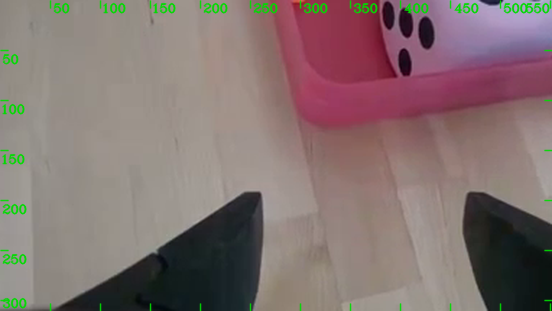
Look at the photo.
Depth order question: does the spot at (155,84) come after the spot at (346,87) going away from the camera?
Yes.
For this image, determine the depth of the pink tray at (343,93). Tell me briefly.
Seen from the camera, the pink tray at (343,93) lies at a depth of 229 mm.
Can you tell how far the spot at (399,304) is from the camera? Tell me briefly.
The camera sees the spot at (399,304) at a depth of 246 mm.
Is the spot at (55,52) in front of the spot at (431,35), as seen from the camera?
No.
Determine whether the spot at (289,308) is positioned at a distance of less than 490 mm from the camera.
Yes.
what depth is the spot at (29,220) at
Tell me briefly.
The spot at (29,220) lies at roughly 245 mm from the camera.
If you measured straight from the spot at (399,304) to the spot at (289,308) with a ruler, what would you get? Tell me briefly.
Measured point to point, the spot at (399,304) and the spot at (289,308) are 59 mm apart.
